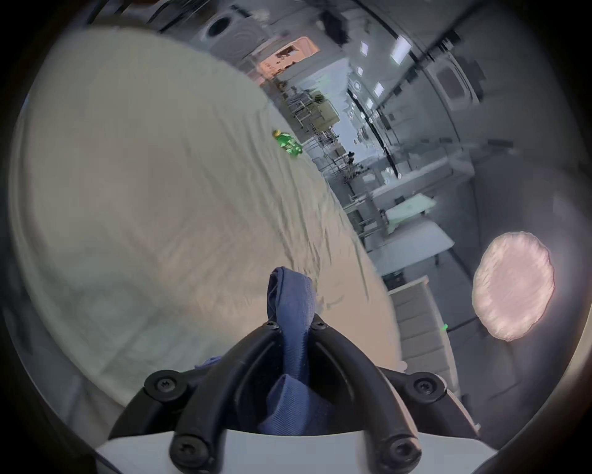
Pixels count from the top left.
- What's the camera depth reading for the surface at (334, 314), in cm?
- 48.2 cm
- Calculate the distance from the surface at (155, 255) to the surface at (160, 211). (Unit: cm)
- 6.6 cm
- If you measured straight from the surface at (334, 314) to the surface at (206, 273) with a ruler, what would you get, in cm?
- 39.2 cm
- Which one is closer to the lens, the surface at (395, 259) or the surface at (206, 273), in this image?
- The surface at (206, 273)
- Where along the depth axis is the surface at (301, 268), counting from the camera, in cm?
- 45.0 cm
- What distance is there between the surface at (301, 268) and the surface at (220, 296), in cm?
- 24.8 cm
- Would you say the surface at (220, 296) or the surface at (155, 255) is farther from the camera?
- The surface at (220, 296)
